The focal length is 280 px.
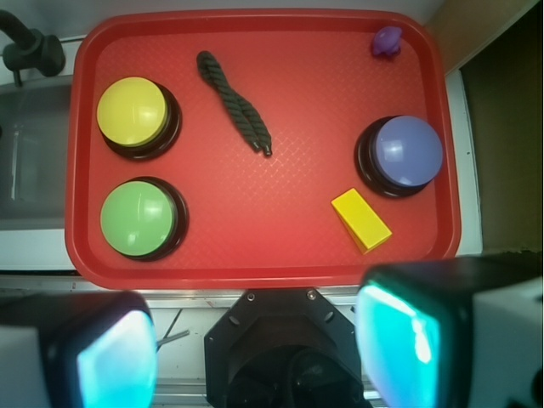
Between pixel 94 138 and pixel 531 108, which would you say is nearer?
pixel 531 108

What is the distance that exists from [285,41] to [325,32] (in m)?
0.048

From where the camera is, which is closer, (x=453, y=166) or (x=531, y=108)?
(x=531, y=108)

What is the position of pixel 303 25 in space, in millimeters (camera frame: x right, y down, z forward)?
(52, -208, 309)

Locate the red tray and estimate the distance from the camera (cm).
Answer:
(254, 263), 29.0 cm

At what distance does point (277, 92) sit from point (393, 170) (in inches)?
5.82

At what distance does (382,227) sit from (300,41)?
22.7 centimetres

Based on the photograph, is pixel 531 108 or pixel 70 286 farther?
pixel 70 286

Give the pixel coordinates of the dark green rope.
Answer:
[234,103]

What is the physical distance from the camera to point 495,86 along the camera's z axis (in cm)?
27.2

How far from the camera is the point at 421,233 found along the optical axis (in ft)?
0.976

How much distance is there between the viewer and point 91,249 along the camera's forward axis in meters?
0.289

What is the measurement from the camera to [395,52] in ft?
0.969

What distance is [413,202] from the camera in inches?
11.81

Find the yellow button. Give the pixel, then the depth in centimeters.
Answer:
(132, 111), 26.7 centimeters

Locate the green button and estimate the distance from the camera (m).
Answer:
(135,218), 0.258 m

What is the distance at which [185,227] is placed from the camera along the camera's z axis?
0.285 meters

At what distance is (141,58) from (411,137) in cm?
30.3

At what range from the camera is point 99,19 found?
0.299 meters

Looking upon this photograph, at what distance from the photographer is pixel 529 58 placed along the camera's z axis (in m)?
0.222

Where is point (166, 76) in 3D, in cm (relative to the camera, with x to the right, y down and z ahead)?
(-10.2, -14.6, 30.6)
